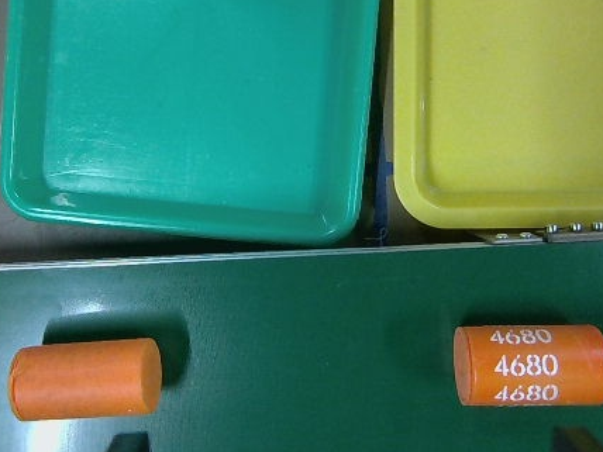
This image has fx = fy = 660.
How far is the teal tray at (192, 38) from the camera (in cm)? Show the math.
Real size ≈ 25.0 cm
Edge pixels: (8, 36), (373, 59)
Apparent size = √((373 − 8)² + (59 − 36)²) = 366 px
Depth = focal length × real size ÷ apparent size = 660 × 25.0 ÷ 366 = 45.1 cm
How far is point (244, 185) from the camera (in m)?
0.474
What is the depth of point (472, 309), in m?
0.408
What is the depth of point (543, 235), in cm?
40.6
